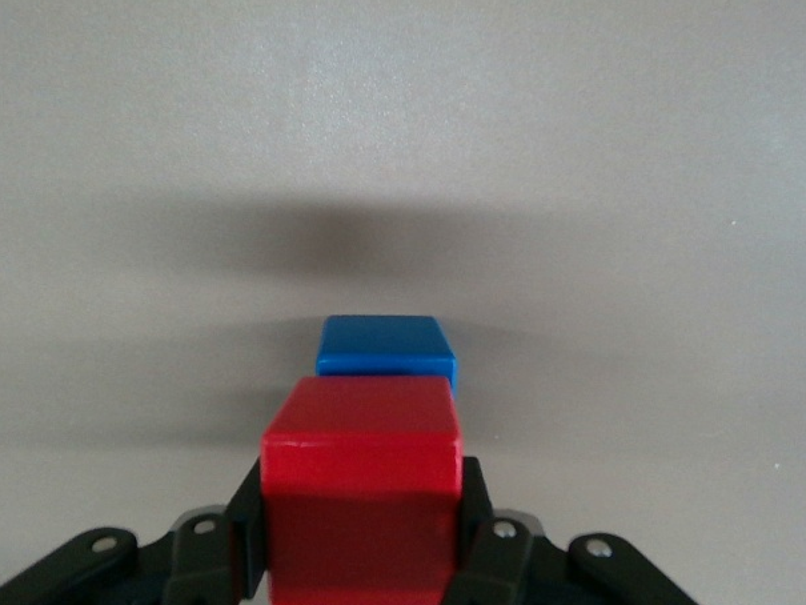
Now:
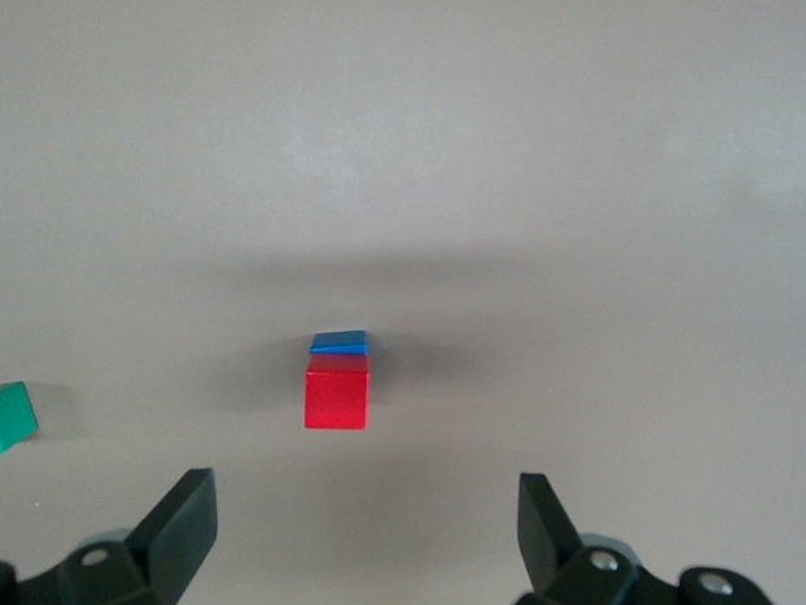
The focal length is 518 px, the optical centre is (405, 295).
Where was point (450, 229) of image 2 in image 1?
[656, 112]
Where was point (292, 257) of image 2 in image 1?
[292, 134]
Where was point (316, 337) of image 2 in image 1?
[328, 326]
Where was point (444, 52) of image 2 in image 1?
out of view
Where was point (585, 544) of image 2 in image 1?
on the gripper
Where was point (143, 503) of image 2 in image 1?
out of view
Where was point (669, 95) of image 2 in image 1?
out of view
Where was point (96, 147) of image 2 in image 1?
out of view
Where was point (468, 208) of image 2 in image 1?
[702, 67]
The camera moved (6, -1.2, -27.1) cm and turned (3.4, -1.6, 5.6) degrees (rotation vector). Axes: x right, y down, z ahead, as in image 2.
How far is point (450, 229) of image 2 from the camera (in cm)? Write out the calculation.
In image 1: (656, 112)
Lens distortion: small
With the camera's turn undone = (656, 112) rotated by (-3.4, 1.6, -5.6) degrees = (651, 120)
Shift in x = 651 - 450 = 201 px
Pixels from centre = 651 - 405 = 246 px
Depth = (focal length * move right - pixels from centre * move ahead) / shift = (518 * 6 - 246 * (-27.1)) / 201 = (3108 - (-6666.6)) / 201 = 9774.6 / 201 = 48.6 cm
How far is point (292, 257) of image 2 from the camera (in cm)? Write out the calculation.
In image 1: (292, 134)
Lens distortion: small
With the camera's turn undone = (292, 134) rotated by (-3.4, 1.6, -5.6) degrees = (295, 179)
Shift in y = 179 - 257 = -78 px
Pixels from centre = 179 - 295 = -116 px
Depth = (focal length * move down - pixels from centre * move ahead) / shift = (518 * (-1.2) - (-116) * (-27.1)) / (-78) = (-621.6 - 3143.6) / (-78) = -3765.2 / (-78) = 48.3 cm
